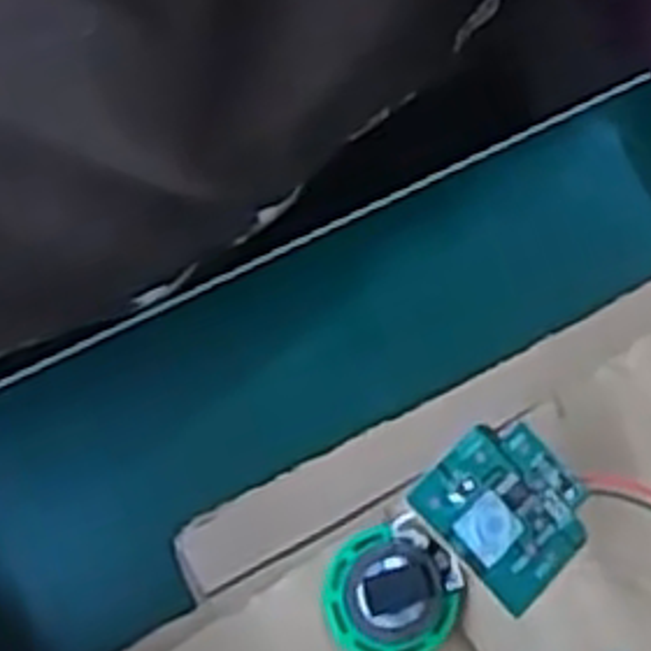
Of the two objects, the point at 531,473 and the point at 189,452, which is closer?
the point at 531,473

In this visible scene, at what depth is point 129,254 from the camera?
0.29 m

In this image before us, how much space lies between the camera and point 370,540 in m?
0.30

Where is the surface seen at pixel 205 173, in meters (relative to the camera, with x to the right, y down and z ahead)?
(-0.024, -0.031, 0.281)

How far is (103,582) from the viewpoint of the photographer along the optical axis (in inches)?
13.35

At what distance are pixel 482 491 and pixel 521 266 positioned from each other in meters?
0.09

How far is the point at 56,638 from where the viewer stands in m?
0.33

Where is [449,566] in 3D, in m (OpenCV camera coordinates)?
(0.027, 0.051, 0.299)

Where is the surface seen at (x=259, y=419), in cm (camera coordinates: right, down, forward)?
(-1.6, 2.3, 35.0)

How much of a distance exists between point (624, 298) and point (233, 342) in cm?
10.2

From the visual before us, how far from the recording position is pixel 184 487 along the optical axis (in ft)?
1.13

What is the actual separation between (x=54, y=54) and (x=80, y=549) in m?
0.14

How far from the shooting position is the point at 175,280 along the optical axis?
0.33 meters

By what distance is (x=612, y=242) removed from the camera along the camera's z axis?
0.34m

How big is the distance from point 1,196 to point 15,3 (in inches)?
1.82

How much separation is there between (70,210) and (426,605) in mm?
111

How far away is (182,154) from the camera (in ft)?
0.89

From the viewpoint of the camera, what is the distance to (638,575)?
296mm

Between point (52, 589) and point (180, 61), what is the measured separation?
0.477 feet
